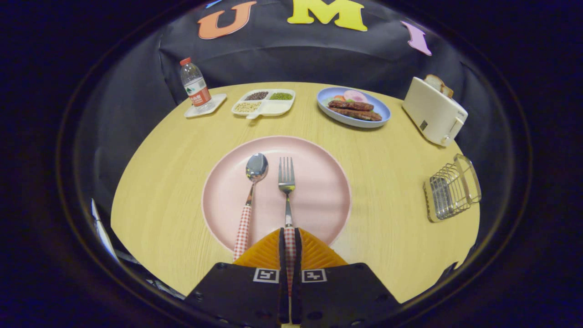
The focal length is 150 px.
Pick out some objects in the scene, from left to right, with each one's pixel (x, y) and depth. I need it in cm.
1. plastic water bottle: [193, 81]; 25.3 cm
2. white divided plate: [217, 99]; 38.2 cm
3. spoon with checkered handle: [256, 168]; 21.0 cm
4. white divided plate: [268, 107]; 32.8 cm
5. pink plate: [321, 202]; 19.0 cm
6. grilled sausage: [356, 105]; 29.5 cm
7. grilled sausage: [370, 116]; 27.7 cm
8. blue plate: [380, 108]; 34.2 cm

